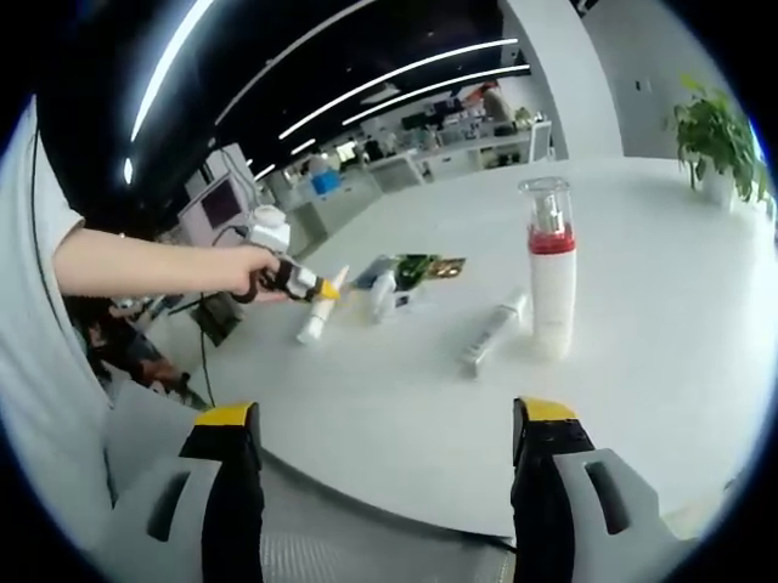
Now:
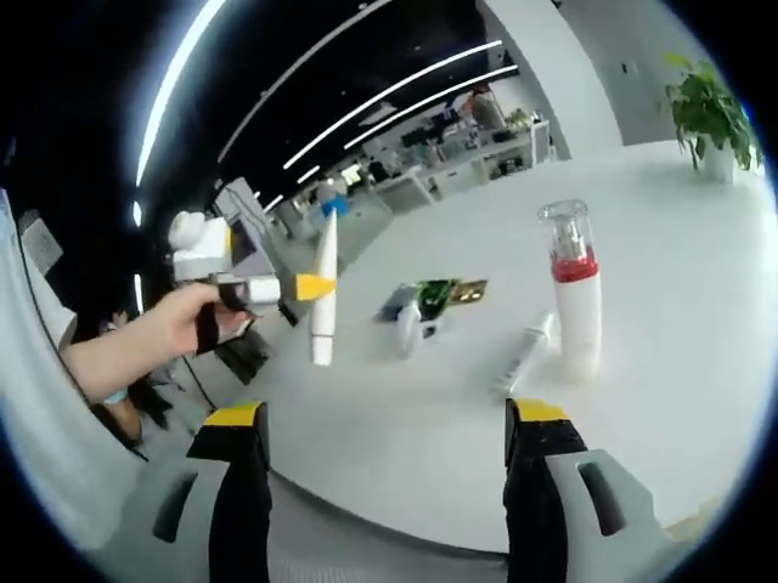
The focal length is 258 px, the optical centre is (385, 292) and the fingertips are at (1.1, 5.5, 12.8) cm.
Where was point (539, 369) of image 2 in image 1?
[508, 345]
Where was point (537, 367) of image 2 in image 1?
[507, 343]
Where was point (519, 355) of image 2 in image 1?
[489, 329]
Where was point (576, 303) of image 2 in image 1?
[550, 278]
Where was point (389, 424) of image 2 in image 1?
[358, 389]
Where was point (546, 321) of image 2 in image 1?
[519, 301]
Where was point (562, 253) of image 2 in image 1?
[539, 226]
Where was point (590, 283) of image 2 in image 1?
[565, 259]
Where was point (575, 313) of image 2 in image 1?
[548, 289]
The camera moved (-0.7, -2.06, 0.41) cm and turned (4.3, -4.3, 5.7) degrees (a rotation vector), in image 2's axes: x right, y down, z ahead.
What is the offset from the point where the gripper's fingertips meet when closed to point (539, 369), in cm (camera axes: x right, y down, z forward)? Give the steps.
In image 1: (508, 345)
Lens distortion: too large to triangulate
Estimated depth ≈ 23.3 cm
Right of the camera ≈ 16.6 cm
Down from the camera ≈ 8.4 cm
Offset = (right, down, depth) − fingertips = (16.6, 8.4, 23.3) − (1.1, 5.5, 12.8) = (15.5, 2.9, 10.5) cm
If I closed now, would that point be between the fingertips? no
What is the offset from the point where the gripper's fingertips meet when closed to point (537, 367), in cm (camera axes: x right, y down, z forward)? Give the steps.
In image 1: (507, 343)
Lens distortion: too large to triangulate
Estimated depth ≈ 23.6 cm
Right of the camera ≈ 16.6 cm
Down from the camera ≈ 8.2 cm
Offset = (right, down, depth) − fingertips = (16.6, 8.2, 23.6) − (1.1, 5.5, 12.8) = (15.5, 2.7, 10.8) cm
If I closed now, would that point be between the fingertips? no
